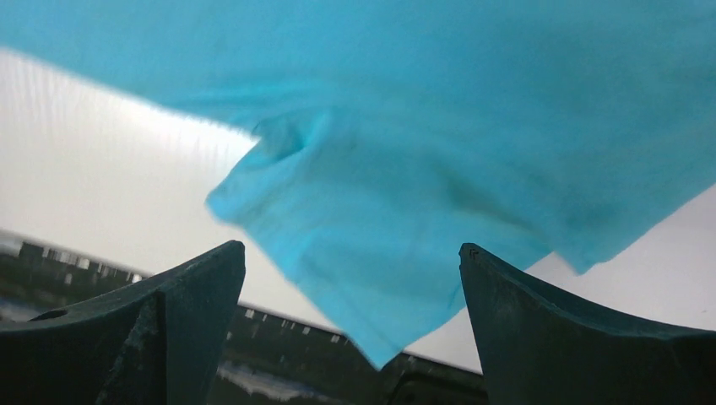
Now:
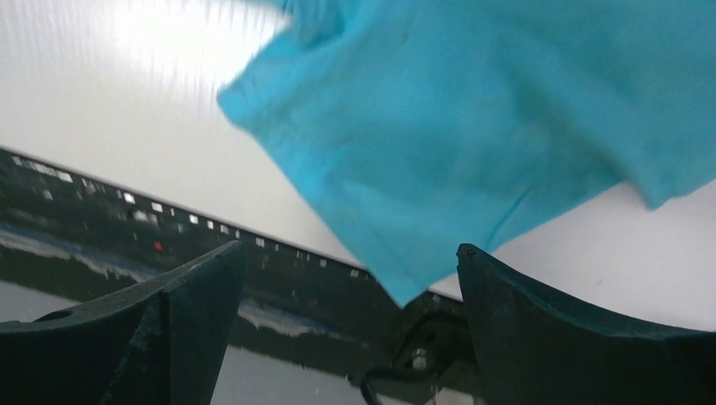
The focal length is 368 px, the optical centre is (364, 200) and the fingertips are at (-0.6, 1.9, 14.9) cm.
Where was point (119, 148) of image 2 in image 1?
[128, 239]
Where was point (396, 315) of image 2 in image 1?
[376, 378]
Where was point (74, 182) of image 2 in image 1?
[90, 269]
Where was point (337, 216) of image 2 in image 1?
[315, 289]
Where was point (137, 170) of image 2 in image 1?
[142, 255]
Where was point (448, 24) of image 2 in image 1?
[384, 138]
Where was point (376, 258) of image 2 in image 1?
[352, 324]
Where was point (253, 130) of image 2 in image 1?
[237, 222]
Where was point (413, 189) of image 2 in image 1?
[376, 264]
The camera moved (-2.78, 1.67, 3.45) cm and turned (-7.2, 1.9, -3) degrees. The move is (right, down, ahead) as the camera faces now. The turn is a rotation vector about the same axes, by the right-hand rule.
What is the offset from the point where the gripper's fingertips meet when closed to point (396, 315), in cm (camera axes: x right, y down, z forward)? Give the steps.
Match in image 1: (376, 378)
Lens distortion: small
With the camera's turn undone = (376, 378) rotated by (7.2, -1.9, 3) degrees = (356, 324)
Shift in x = 356 − 396 = -40 px
Pixels from centre = 356 − 364 = -8 px
Depth = (focal length × move right − pixels from centre × move ahead) / shift = (368 × (-2.78) − (-8) × 3.45) / (-40) = (-1023.04 − (-27.6)) / (-40) = -995.44 / (-40) = 24.9 cm
Right of the camera = (x − centre x) × depth / focal length = (396 − 364) × 24.9 / 368 = 2.2 cm
Down from the camera = (y − centre y) × depth / focal length = (315 − 200) × 24.9 / 368 = 7.8 cm
Offset = (right, down, depth) − fingertips = (2.2, 7.8, 24.9) − (-0.6, 1.9, 14.9) = (2.8, 5.9, 10.0) cm
Between the fingers? no
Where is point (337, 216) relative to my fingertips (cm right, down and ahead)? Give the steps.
Match in image 1: (315, 289)
Lens distortion: small
With the camera's turn undone = (315, 289) rotated by (7.2, -1.9, 3) degrees = (300, 239)
Shift in x = 300 − 337 = -37 px
Pixels from centre = 300 − 364 = -64 px
Depth = (focal length × move right − pixels from centre × move ahead) / shift = (368 × (-2.78) − (-64) × 3.45) / (-37) = (-1023.04 − (-220.8)) / (-37) = -802.24 / (-37) = 21.7 cm
Right of the camera = (x − centre x) × depth / focal length = (337 − 364) × 21.7 / 368 = -1.6 cm
Down from the camera = (y − centre y) × depth / focal length = (216 − 200) × 21.7 / 368 = 0.9 cm
Offset = (right, down, depth) − fingertips = (-1.6, 0.9, 21.7) − (-0.6, 1.9, 14.9) = (-1.0, -1.0, 6.8) cm
Between the fingers? no
